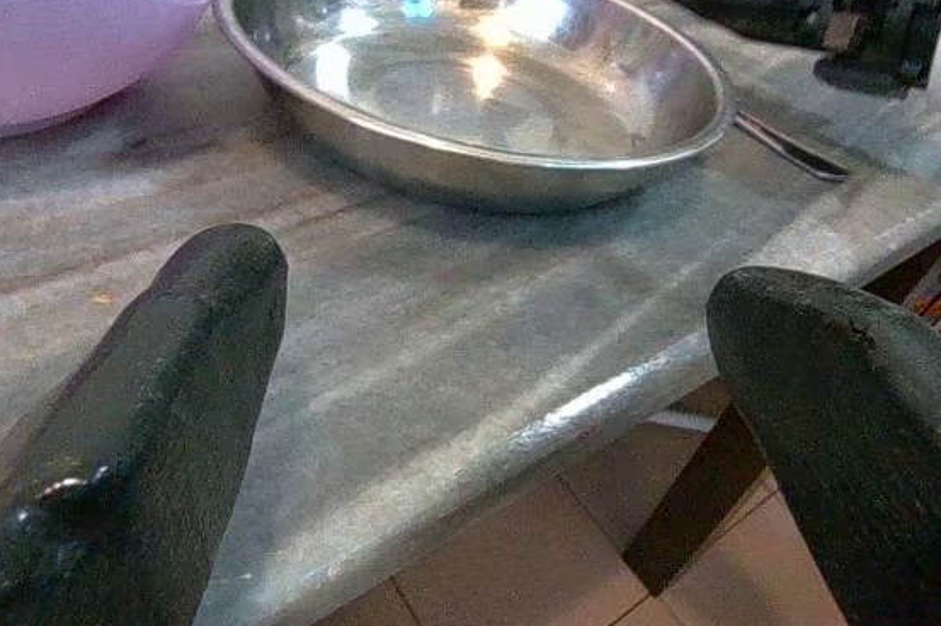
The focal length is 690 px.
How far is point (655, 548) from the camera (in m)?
0.825
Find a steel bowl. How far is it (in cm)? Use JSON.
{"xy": [473, 80], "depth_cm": 24.4}
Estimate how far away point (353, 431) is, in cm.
12.5
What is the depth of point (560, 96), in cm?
24.6
